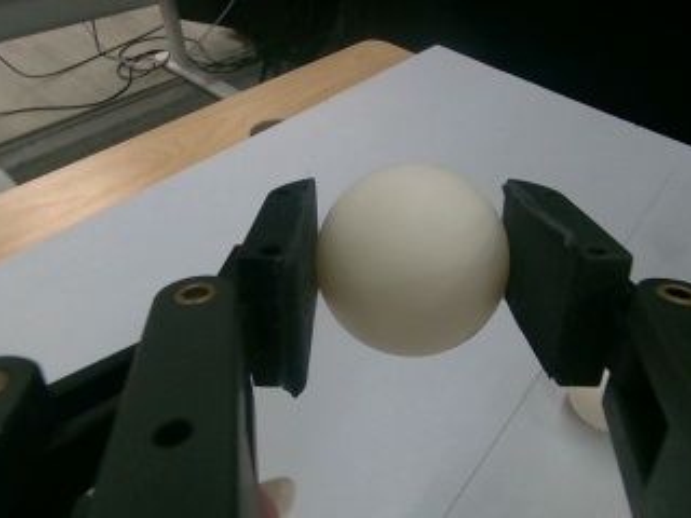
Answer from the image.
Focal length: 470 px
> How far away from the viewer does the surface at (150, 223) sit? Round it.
34 cm
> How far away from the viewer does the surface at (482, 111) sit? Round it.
47 cm
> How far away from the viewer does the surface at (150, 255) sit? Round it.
32 cm
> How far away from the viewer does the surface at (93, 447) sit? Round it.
7 cm
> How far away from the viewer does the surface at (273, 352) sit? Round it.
9 cm
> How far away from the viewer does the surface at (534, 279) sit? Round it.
9 cm
